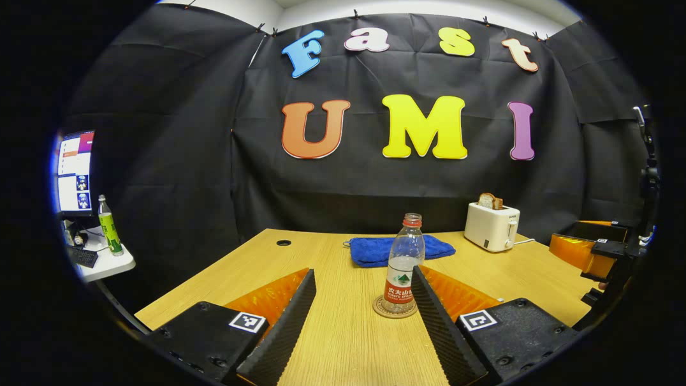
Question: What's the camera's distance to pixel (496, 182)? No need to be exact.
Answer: I'd estimate 64 centimetres.

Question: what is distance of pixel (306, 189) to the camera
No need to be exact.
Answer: 79 centimetres, roughly.

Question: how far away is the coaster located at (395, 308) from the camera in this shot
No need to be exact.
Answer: About 30 centimetres.

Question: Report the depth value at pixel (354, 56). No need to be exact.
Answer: Depth: 75 centimetres.

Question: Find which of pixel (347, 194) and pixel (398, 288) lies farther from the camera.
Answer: It would be pixel (347, 194).

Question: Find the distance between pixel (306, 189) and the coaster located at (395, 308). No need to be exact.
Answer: About 60 centimetres apart.

